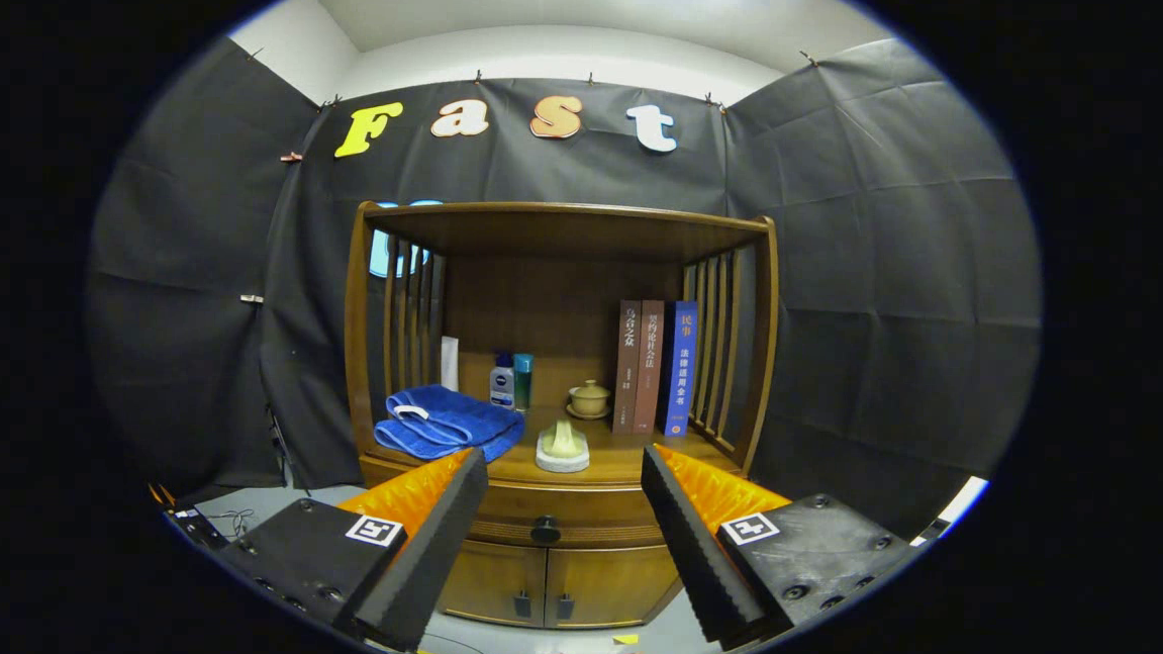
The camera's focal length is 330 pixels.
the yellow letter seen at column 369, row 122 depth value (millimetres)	1015
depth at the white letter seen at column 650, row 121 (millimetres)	1118
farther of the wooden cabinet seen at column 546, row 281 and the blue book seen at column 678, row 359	wooden cabinet
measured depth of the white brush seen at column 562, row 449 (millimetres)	414
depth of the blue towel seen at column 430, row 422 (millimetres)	436
